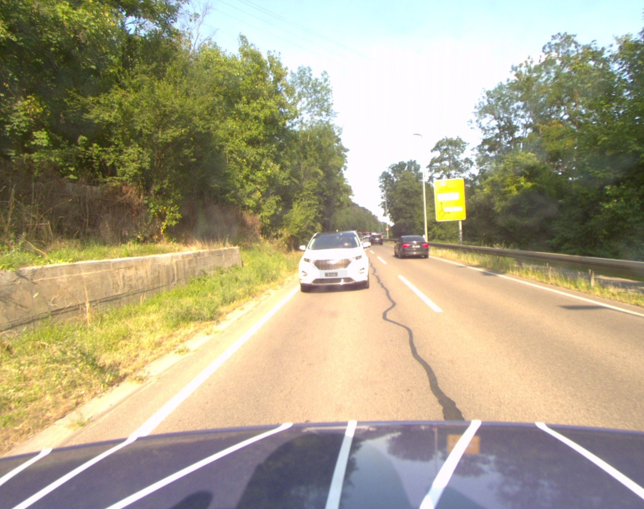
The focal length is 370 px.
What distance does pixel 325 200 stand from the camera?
3738cm

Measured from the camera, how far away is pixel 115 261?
8262mm

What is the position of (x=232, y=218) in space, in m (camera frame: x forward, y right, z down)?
(18.23, -4.27, -1.79)

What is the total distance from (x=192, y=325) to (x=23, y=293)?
2.36 meters

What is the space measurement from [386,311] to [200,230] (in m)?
10.4

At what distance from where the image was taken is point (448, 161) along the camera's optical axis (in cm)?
5283

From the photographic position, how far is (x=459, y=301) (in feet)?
27.7

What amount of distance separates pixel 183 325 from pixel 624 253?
13.7 m

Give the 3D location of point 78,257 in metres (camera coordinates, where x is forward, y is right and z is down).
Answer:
(8.48, -5.23, 0.04)

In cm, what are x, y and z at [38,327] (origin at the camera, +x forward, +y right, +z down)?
(595, -420, 109)

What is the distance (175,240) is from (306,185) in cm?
1737

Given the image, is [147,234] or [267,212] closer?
[147,234]

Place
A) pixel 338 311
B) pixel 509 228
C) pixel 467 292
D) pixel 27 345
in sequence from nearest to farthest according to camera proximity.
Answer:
pixel 27 345 < pixel 338 311 < pixel 467 292 < pixel 509 228

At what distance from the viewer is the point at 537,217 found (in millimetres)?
19273

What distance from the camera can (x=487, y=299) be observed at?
837cm

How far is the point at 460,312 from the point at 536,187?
47.7 feet

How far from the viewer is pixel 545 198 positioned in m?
20.0

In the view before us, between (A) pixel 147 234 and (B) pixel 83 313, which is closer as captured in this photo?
(B) pixel 83 313

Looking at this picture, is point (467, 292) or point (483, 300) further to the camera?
point (467, 292)

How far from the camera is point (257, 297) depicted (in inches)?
404

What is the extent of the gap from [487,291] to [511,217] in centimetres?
1302

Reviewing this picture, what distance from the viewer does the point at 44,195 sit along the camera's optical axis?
9.10m

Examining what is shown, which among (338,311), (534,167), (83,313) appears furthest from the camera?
(534,167)
